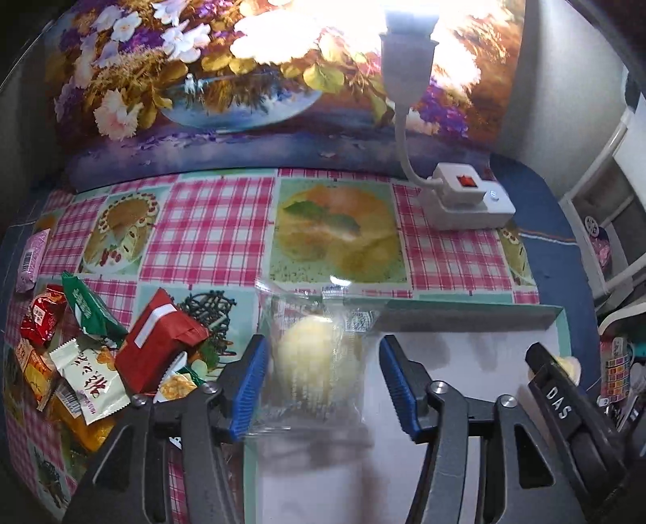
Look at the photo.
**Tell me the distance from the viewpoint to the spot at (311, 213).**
Depth: 22.6 cm.

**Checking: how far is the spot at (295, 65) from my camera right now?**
16.1 cm.

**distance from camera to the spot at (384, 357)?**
Approximately 10.6 cm.

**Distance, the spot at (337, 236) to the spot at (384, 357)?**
13.3 cm

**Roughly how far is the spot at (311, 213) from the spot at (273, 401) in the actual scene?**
~16.6 cm

